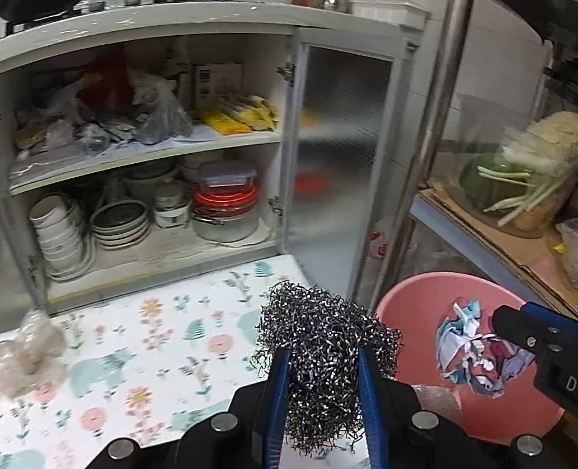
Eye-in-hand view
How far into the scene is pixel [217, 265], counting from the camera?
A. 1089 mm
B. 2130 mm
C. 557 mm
A. 1089 mm
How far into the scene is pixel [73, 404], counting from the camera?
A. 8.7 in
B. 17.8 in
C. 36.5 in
A. 8.7 in
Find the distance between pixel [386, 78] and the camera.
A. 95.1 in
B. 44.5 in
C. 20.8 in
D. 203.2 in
C. 20.8 in
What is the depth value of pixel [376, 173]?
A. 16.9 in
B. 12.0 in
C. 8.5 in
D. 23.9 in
D. 23.9 in
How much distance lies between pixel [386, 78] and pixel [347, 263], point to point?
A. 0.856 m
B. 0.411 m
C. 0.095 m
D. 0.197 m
B. 0.411 m
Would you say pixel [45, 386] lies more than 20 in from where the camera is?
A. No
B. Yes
A. No
